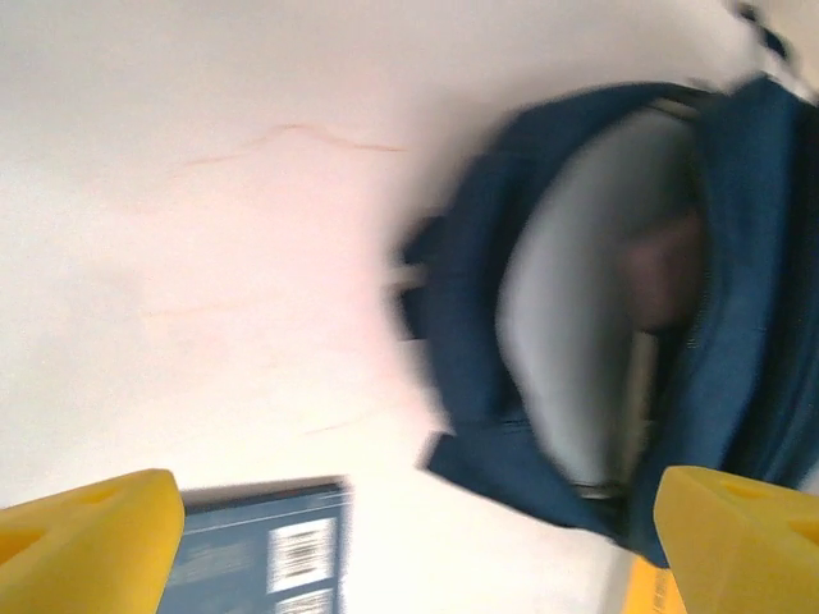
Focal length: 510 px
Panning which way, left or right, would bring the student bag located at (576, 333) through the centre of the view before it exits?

Right.

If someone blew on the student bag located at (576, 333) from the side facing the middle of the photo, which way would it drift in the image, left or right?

Right.

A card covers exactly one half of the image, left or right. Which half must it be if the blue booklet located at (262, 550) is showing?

Right.

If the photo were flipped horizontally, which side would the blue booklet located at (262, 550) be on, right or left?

Right.

